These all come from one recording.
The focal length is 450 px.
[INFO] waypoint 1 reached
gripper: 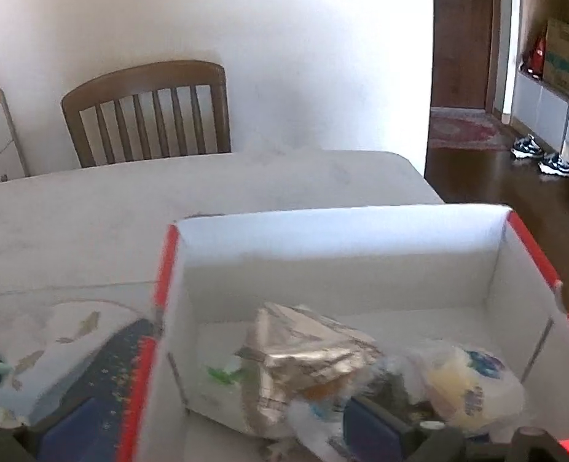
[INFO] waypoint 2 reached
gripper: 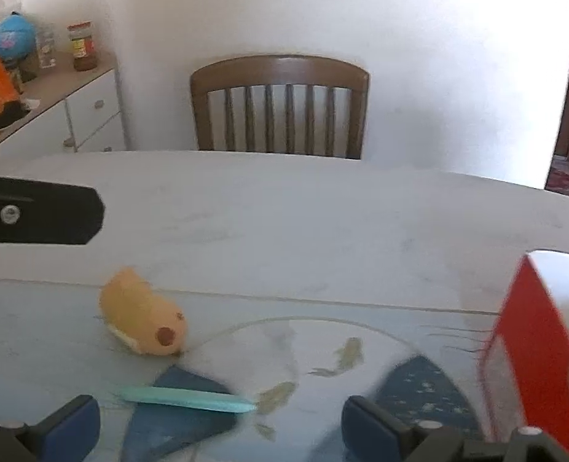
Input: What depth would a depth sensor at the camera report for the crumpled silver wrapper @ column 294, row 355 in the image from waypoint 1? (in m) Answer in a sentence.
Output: The camera is separated from the crumpled silver wrapper @ column 294, row 355 in the image from waypoint 1 by 0.266 m.
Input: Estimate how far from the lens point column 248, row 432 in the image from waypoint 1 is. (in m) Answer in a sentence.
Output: The camera depth at point column 248, row 432 in the image from waypoint 1 is 0.278 m.
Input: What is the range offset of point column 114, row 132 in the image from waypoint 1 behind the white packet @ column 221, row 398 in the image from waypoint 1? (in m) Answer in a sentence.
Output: The extra depth of point column 114, row 132 in the image from waypoint 1 over the white packet @ column 221, row 398 in the image from waypoint 1 is 0.949 m.
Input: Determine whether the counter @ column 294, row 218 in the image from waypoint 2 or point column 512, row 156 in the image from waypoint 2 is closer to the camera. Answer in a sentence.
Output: Depth-wise, of the counter @ column 294, row 218 in the image from waypoint 2 and point column 512, row 156 in the image from waypoint 2, the nearer is the counter @ column 294, row 218 in the image from waypoint 2.
